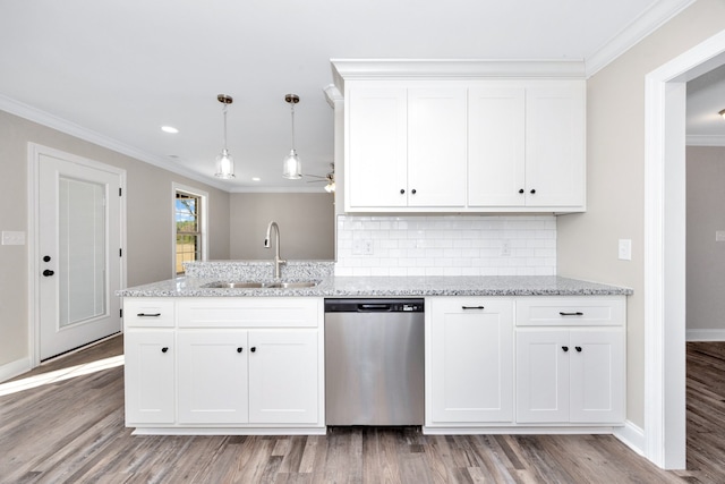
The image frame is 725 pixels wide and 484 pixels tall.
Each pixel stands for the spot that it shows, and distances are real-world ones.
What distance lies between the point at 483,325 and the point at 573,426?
2.64ft

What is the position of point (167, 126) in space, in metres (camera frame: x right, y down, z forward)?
(-2.02, -1.19, 3.45)

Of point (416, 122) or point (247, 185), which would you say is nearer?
point (416, 122)

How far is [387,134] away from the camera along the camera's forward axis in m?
2.24

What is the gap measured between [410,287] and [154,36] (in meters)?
2.07

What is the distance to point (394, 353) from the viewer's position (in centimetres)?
192

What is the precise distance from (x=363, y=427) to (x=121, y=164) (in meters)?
4.12

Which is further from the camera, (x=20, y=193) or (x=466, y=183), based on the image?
(x=20, y=193)

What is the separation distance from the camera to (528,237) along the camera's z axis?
255 cm

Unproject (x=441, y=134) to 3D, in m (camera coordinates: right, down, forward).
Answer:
(0.53, -0.72, 2.23)

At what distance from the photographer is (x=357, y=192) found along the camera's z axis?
88.1 inches

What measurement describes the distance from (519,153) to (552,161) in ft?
0.73

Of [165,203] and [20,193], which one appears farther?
[165,203]

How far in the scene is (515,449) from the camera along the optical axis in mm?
1849

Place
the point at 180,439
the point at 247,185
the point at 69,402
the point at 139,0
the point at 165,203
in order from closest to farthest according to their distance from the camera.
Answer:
the point at 139,0 < the point at 180,439 < the point at 69,402 < the point at 165,203 < the point at 247,185

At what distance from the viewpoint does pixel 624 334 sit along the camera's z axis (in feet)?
6.25

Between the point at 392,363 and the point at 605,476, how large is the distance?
1149 mm

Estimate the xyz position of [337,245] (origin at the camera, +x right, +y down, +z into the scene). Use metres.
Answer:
(-0.20, 0.03, 2.61)

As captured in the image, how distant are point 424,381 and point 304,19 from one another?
2.10 metres

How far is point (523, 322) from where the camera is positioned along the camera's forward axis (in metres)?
1.92

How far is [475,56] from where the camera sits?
2109 millimetres

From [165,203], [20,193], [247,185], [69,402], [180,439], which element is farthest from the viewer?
[247,185]

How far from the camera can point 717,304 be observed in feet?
12.2
